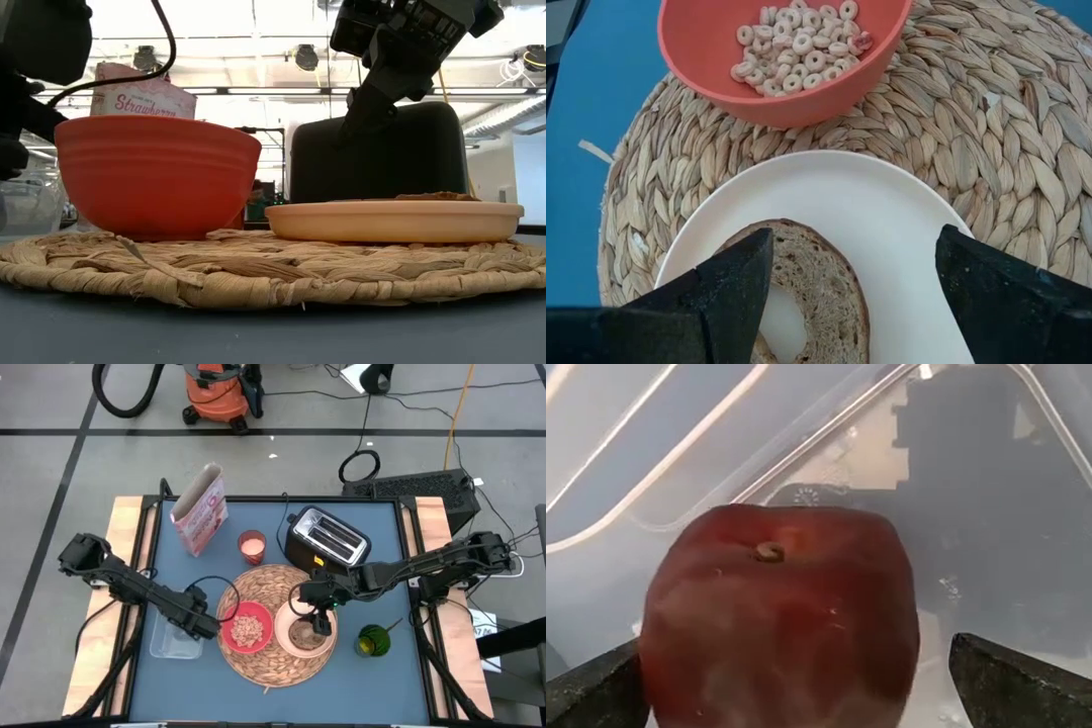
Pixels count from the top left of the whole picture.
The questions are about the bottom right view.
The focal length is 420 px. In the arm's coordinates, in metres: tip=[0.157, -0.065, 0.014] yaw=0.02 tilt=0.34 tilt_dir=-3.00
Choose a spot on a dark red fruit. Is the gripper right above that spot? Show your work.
Dark red fruit: at (778, 665)
Spot straight below the gripper: (814, 652)
Error right in the picture ≈ 0.000 m
Error up in the picture ≈ 0.014 m, after correcting for the viewing angle (in raw pixels, the point is below the landing spot)
Picture right, in the arm's axes = (cos(yaw), sin(yaw)) = (cos(0.02), sin(0.02)) = (1.000, 0.020)
Picture up, in the arm's axes = (-sin(yaw), cos(yaw)) = (-0.020, 1.000)
Move = error right · picture right + error up · picture up = 0.000 · (1.000, 0.020) + 0.014 · (-0.020, 1.000) = (0.000, 0.014) m
New position = tip + move = (0.157, -0.065) + (0.000, 0.014) = (0.157, -0.051) m
Distance to move = √(0.000² + 0.014²) = 0.014 m
Lined up (within 0.02 m)? 0.014 < 0.02, so yes
